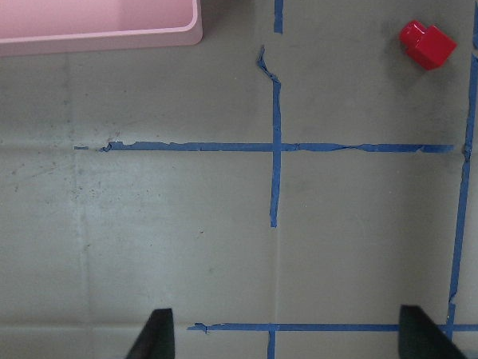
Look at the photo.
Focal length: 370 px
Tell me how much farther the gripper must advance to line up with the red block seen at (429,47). 271mm
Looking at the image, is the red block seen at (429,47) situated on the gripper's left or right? right
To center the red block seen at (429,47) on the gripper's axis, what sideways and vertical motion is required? right 177mm, then up 180mm
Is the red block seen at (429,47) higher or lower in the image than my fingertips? higher
